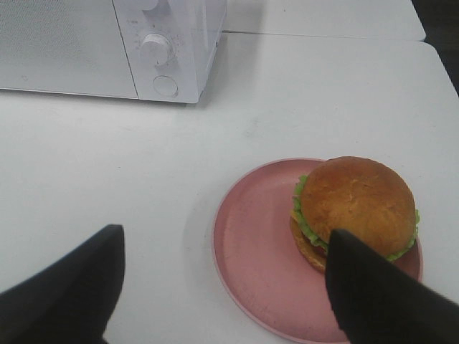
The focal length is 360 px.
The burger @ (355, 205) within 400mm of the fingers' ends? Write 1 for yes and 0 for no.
1
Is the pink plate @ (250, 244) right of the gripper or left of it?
Pretty sure it's right.
